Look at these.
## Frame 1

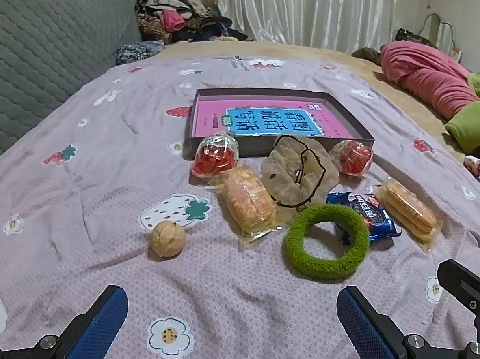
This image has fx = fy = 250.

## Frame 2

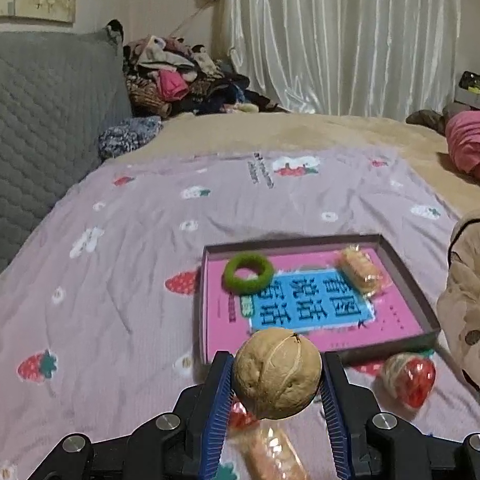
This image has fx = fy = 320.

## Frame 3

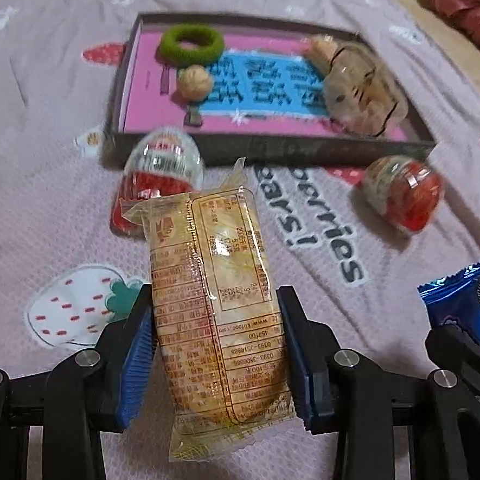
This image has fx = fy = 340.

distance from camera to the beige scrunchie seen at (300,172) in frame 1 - 28.1 cm
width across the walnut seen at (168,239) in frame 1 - 3.4 cm
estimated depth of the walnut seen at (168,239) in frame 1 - 22.4 cm
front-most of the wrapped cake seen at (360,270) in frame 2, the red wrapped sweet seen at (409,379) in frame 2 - The red wrapped sweet
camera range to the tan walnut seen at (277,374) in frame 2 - 10.4 cm
